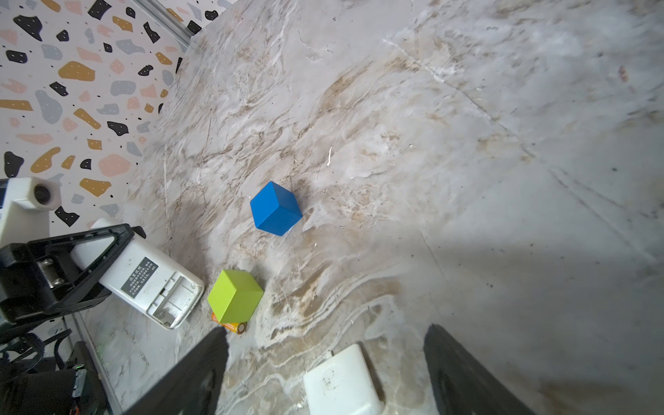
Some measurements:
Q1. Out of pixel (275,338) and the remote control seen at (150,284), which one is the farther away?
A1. remote control seen at (150,284)

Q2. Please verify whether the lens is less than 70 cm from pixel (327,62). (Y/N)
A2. Y

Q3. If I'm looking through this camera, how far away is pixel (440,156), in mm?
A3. 157

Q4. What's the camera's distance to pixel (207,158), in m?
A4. 0.365

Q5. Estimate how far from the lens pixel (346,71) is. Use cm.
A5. 23.9

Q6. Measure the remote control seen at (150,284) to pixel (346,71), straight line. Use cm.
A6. 28.9

